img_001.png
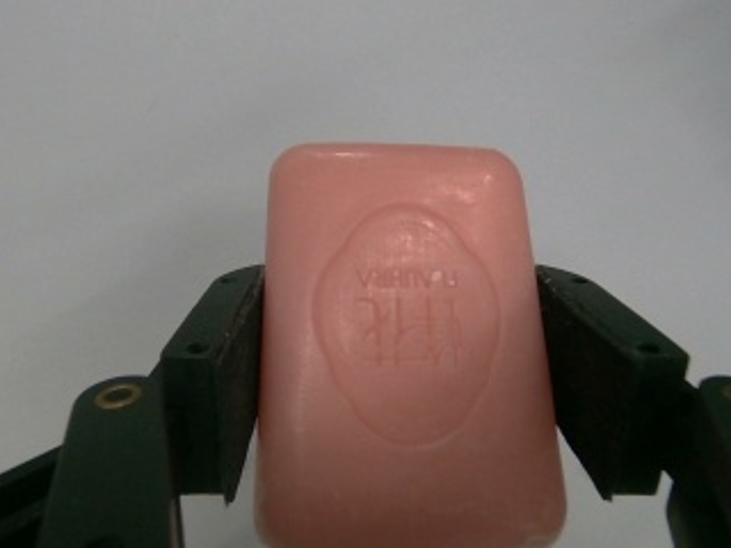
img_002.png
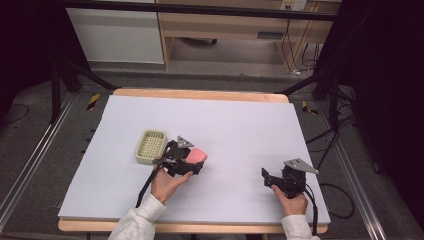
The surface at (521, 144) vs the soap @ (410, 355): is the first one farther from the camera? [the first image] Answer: Yes
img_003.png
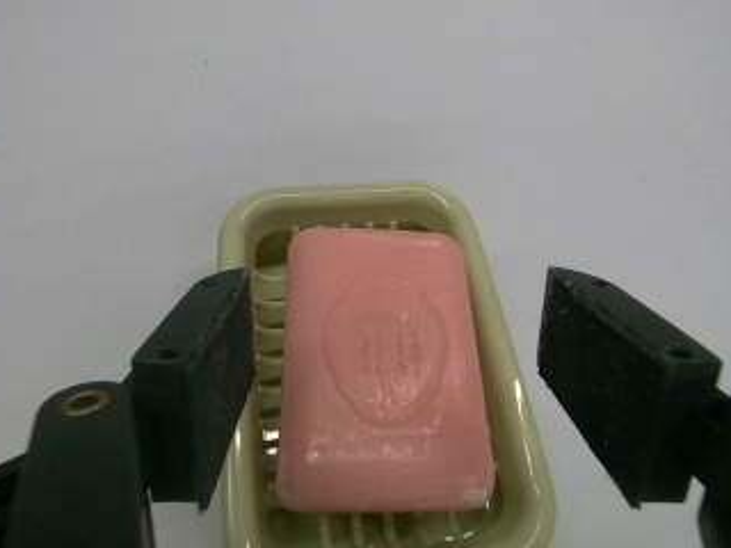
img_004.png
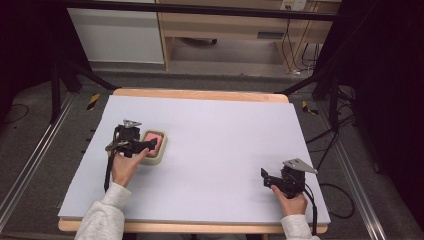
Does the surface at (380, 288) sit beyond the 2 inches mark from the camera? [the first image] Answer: Yes
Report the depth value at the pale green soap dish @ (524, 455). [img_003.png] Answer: 5.4 inches
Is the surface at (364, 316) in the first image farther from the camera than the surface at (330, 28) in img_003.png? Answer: No
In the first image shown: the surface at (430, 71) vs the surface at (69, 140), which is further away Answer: The surface at (430, 71)
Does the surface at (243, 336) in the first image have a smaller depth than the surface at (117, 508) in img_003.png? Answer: No
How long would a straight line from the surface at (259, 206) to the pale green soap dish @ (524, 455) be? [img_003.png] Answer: 4.4 inches
